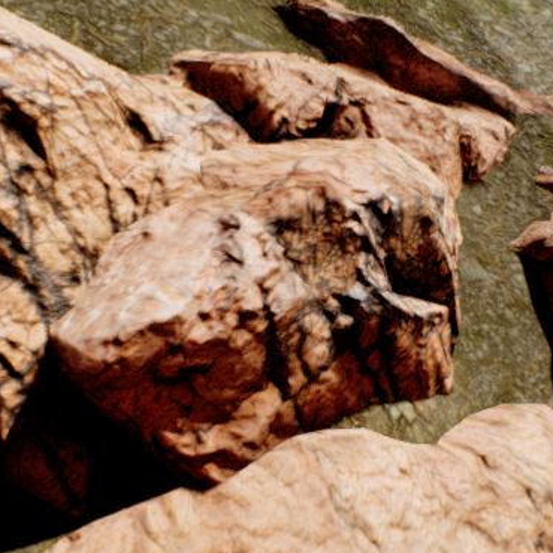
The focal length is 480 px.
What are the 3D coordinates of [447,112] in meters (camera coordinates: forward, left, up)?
(27.20, -10.32, 9.85)

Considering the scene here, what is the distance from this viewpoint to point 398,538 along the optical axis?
14.2 meters

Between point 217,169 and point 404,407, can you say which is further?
point 217,169

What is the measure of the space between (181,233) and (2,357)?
630 cm

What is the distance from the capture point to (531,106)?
33561 mm

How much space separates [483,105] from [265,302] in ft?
84.4

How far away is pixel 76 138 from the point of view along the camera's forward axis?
16.9 m

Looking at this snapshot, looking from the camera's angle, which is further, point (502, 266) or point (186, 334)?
point (502, 266)

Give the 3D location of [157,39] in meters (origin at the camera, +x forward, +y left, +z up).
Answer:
(25.48, 5.95, 12.28)

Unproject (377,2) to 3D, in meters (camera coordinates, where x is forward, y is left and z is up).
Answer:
(35.55, -7.90, 21.24)

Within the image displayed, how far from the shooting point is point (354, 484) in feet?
48.0

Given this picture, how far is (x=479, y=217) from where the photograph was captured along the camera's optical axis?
26.9m

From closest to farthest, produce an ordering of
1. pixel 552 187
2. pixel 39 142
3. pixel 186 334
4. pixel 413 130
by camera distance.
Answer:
pixel 186 334 < pixel 39 142 < pixel 413 130 < pixel 552 187

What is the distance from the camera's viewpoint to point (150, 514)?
46.0 feet

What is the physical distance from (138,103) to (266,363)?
40.1 feet

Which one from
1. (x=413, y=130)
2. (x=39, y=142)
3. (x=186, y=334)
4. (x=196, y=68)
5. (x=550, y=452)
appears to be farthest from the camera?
(x=413, y=130)

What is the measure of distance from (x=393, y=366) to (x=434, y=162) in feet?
45.4

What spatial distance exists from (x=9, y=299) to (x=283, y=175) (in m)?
9.97

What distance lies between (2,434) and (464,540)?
1375 centimetres

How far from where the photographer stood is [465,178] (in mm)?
28483

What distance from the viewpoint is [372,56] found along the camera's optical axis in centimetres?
3109

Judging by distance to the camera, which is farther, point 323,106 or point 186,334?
point 323,106

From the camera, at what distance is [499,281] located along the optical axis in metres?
24.5
